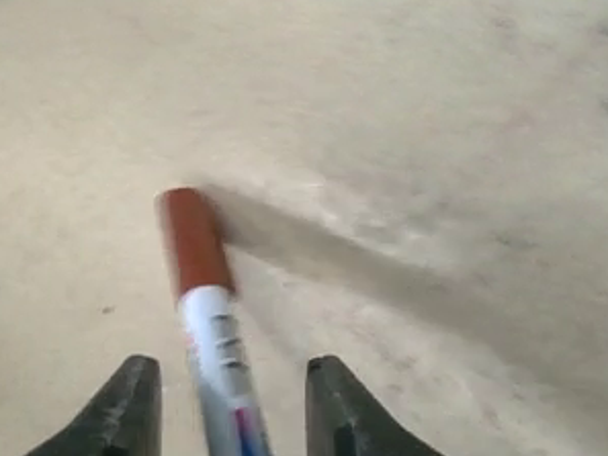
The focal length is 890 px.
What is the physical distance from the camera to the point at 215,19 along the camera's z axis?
206 millimetres

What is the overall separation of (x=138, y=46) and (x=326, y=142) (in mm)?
60

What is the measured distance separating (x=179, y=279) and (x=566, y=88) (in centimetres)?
8.3

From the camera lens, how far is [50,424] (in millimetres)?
259

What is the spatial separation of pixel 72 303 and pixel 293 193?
0.084m

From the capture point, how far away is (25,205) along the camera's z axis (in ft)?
0.832

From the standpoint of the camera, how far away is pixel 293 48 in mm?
195

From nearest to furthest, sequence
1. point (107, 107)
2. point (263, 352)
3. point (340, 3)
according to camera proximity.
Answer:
point (340, 3) < point (263, 352) < point (107, 107)

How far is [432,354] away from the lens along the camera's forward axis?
18.4 cm

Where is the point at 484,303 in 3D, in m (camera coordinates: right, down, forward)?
(0.035, 0.015, 0.176)

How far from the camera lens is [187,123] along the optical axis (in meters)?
0.215

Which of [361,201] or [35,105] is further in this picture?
[35,105]

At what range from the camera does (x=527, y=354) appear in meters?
0.173

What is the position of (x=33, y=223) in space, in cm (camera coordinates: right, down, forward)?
(-7.8, -0.1, 25.2)

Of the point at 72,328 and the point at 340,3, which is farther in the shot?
the point at 72,328

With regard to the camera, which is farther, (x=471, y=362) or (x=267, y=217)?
(x=267, y=217)

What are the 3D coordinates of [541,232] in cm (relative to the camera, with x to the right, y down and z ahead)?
(4.4, 0.1, 16.8)

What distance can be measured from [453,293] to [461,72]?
4.3 cm

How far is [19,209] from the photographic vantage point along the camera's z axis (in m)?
0.255

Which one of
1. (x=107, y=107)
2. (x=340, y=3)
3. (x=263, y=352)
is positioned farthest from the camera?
(x=107, y=107)

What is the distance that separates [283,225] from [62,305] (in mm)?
83

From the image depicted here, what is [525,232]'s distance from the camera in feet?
0.558

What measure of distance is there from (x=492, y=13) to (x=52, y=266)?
14.3 centimetres
